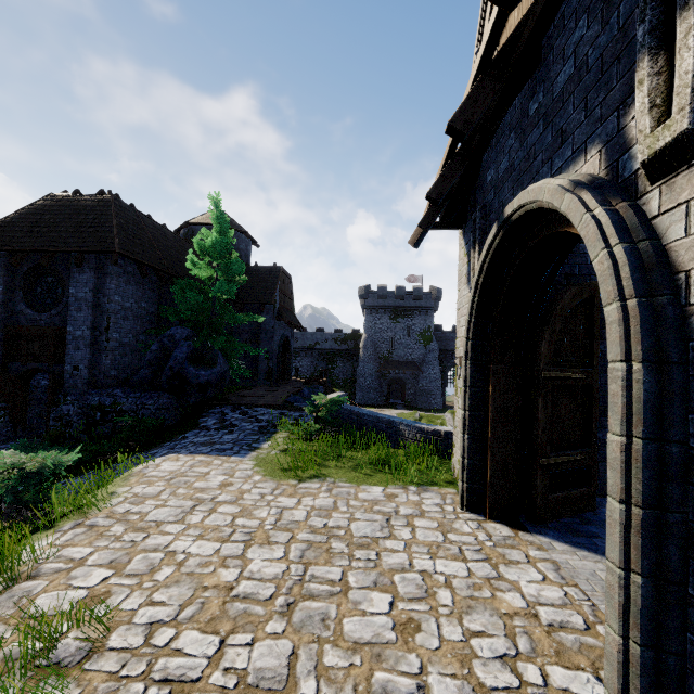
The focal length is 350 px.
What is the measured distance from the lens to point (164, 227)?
63.2 ft

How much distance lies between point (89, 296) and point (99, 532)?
40.4 ft

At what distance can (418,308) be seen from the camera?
4953cm

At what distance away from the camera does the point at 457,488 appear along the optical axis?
610 centimetres

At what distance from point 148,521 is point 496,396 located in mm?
5022

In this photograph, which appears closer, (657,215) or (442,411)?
(657,215)

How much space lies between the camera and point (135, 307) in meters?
15.0

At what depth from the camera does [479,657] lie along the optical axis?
2.62 metres

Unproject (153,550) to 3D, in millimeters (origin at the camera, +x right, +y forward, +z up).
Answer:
(-2176, 3900, -2285)

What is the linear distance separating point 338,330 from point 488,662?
55.4 metres

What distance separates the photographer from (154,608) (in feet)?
9.85

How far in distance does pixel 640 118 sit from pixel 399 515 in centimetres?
486

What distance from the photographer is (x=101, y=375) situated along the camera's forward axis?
44.3 ft

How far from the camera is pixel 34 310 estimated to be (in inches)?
556

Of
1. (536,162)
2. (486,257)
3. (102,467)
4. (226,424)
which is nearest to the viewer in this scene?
(536,162)

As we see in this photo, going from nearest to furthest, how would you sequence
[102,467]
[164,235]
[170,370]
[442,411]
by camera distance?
[102,467] < [170,370] < [164,235] < [442,411]

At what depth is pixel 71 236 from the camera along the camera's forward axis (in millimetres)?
13789

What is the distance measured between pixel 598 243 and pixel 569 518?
4537 millimetres

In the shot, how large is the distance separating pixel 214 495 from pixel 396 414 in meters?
20.7

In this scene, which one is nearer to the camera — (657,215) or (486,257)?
(657,215)

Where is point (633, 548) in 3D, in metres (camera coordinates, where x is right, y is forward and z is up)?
(1.53, 1.85, -1.08)

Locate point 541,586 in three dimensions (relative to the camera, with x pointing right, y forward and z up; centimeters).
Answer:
(196, 349, -241)

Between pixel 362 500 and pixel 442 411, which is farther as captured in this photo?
pixel 442 411
